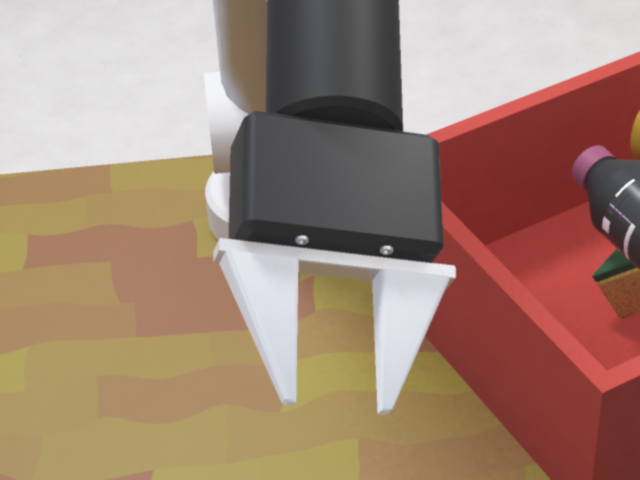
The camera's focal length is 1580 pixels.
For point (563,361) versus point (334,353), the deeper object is point (334,353).
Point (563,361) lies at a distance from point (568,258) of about 24 cm.
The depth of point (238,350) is 112 cm.
